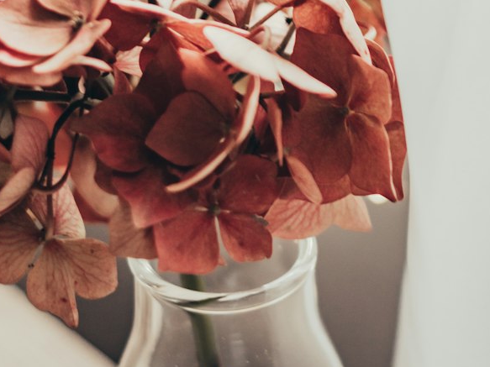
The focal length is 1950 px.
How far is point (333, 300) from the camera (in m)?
0.577
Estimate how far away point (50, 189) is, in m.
0.368
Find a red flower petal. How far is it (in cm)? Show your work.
Pixel: (262, 60)
Edges: (204, 33), (334, 96)
Apparent span = sqrt((334 - 204)^2 + (96 - 33)^2) = 144 px
Real span ≈ 2.7 cm
Distance = focal length * real span / apparent span = 1950 * 2.7 / 144 = 36.6 cm
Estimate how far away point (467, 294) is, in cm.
45.4
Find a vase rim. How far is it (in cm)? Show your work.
Pixel: (229, 296)
Edges: (151, 294), (313, 271)
Apparent span = sqrt((313 - 151)^2 + (294 - 271)^2) = 164 px
Real span ≈ 3.4 cm
Distance = focal length * real span / apparent span = 1950 * 3.4 / 164 = 40.4 cm
